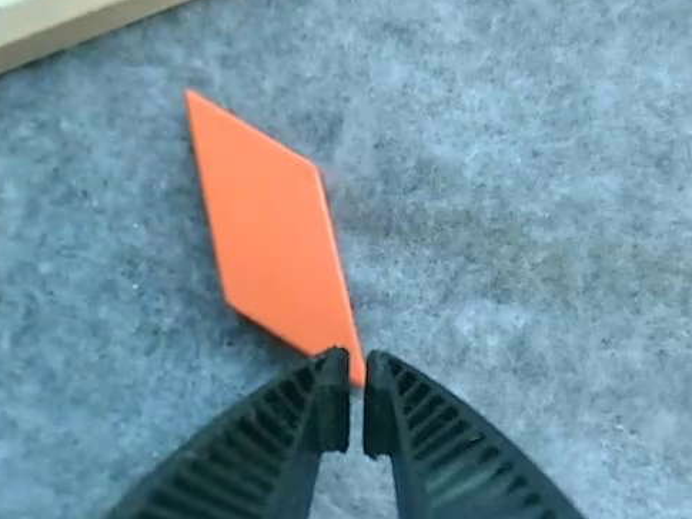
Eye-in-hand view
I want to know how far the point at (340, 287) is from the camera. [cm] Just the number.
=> 13.6
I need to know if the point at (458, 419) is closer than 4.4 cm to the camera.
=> No.
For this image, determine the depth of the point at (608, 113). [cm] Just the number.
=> 15.4
